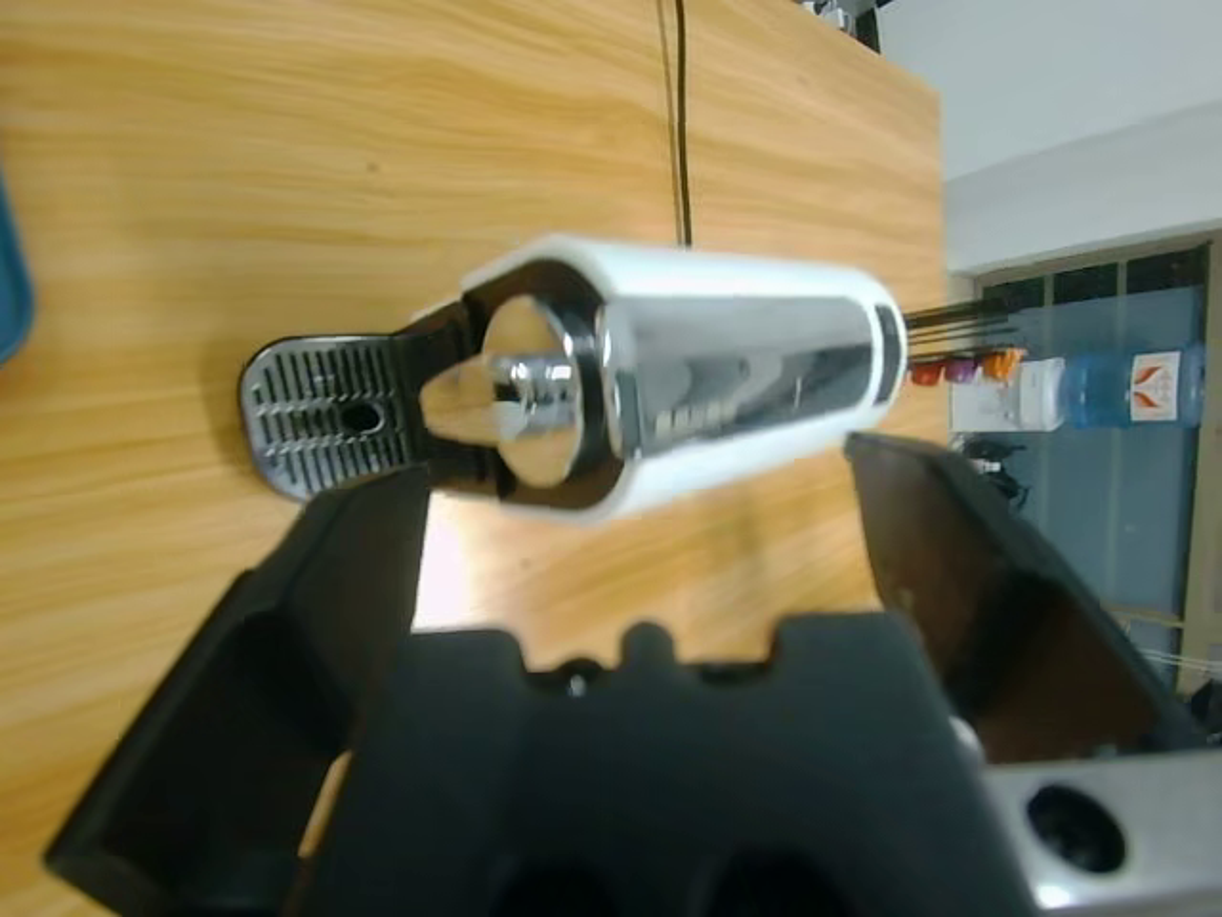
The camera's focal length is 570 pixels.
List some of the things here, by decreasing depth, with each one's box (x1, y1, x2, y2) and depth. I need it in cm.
1. blue water bottle: [1060, 344, 1205, 428], 204.5 cm
2. blue plastic object: [0, 183, 34, 363], 22.4 cm
3. white coffee machine: [241, 235, 907, 520], 18.3 cm

